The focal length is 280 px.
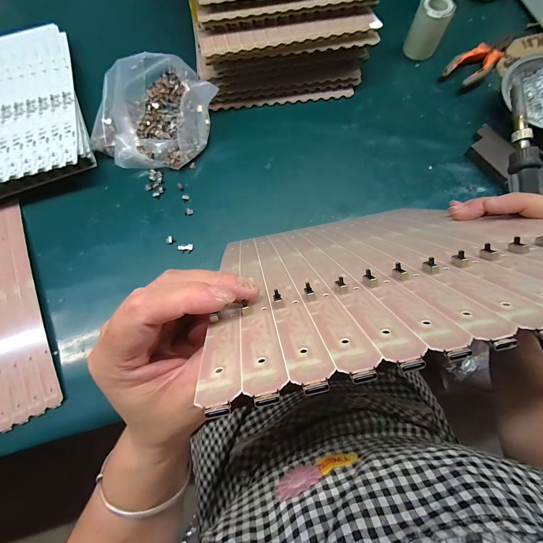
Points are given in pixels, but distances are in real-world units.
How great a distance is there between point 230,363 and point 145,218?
0.327 metres

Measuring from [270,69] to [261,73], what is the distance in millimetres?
14

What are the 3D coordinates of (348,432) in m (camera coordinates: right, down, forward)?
(0.087, 0.184, 0.321)

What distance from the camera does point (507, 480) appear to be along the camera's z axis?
0.624 ft

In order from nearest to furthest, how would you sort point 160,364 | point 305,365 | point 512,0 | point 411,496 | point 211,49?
point 305,365 < point 160,364 < point 411,496 < point 211,49 < point 512,0

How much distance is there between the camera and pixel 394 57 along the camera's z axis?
45.7 cm

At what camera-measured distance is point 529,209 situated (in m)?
0.206

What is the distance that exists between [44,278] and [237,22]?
41.4 cm

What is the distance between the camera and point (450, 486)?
7.25 inches

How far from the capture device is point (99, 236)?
375mm

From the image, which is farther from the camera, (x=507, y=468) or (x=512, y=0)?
(x=512, y=0)

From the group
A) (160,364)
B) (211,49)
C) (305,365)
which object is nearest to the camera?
(305,365)

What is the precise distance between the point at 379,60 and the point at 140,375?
1.816ft

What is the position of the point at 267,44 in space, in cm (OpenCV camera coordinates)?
(-0.6, -29.1, 36.0)

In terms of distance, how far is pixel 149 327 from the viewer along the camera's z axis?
12.9cm

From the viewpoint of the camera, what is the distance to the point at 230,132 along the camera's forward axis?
41.9 centimetres

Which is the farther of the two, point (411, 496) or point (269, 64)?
point (269, 64)

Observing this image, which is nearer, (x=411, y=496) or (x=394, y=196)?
(x=411, y=496)

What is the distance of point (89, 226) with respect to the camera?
1.243ft

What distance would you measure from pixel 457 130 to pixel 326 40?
0.224 meters

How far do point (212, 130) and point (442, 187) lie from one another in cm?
33.8

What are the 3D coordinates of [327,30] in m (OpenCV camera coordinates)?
(0.074, -0.316, 0.369)

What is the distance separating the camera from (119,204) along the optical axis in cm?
38.9
